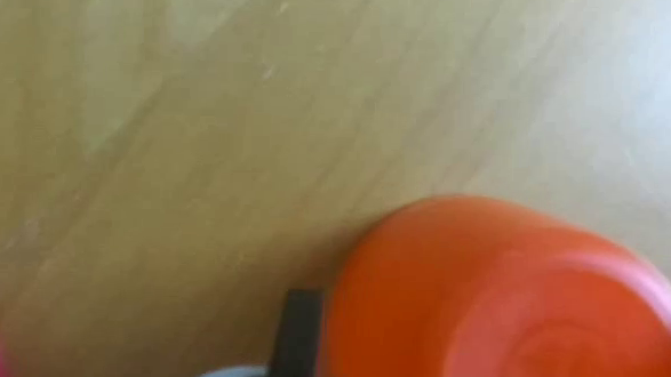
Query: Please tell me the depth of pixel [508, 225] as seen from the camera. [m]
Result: Pixel [508, 225] sits about 0.16 metres away.
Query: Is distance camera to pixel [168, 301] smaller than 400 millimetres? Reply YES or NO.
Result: YES.
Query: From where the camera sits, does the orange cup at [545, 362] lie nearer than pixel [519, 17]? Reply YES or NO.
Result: YES.
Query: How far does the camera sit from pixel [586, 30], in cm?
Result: Pixel [586, 30] sits about 24 centimetres away.
